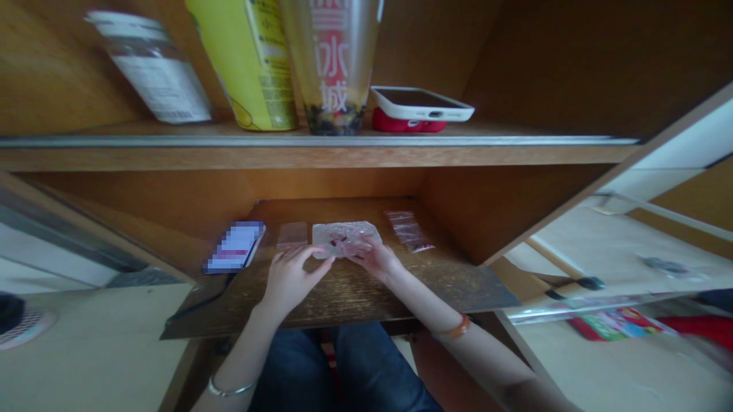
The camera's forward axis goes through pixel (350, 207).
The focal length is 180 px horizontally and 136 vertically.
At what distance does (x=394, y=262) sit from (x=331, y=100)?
0.304m

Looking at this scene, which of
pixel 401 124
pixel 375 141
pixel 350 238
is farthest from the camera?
pixel 350 238

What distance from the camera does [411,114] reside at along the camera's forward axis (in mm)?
153

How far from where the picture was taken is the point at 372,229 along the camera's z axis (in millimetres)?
497

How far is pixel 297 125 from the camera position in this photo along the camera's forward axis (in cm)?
20.8

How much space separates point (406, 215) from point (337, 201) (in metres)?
0.237

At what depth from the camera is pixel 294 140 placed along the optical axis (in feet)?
0.499

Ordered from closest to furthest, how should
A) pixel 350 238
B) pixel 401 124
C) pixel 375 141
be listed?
pixel 375 141 → pixel 401 124 → pixel 350 238

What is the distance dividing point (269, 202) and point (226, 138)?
1.636 ft

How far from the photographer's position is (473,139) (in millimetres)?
164

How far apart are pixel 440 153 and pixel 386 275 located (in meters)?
0.261

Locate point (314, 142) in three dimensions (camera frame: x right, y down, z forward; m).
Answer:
(-0.030, -0.073, 0.154)

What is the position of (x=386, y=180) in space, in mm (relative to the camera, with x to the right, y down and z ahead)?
(121, -117, 608)

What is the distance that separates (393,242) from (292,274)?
0.279m

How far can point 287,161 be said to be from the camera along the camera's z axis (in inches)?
6.21

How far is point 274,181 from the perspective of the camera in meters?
0.555

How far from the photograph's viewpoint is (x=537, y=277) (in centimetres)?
46.0

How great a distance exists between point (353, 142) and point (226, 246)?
0.421m

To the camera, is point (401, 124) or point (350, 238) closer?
point (401, 124)

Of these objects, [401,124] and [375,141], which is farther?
[401,124]

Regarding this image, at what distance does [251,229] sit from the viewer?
0.441m

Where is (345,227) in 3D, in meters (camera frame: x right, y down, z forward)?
(-0.011, 0.074, 0.503)
